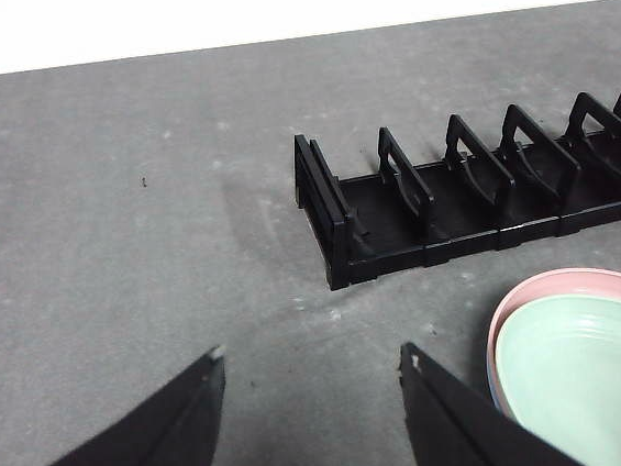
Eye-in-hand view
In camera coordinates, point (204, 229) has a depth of 47.1 cm.
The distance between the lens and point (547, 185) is 46.6 cm.
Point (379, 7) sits 74.9 cm from the camera.
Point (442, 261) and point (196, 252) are 22.0 cm apart.
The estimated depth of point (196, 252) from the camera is 45.1 cm.
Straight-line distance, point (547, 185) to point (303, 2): 44.3 cm.
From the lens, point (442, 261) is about 43.7 cm away.
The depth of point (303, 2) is 71.7 cm.
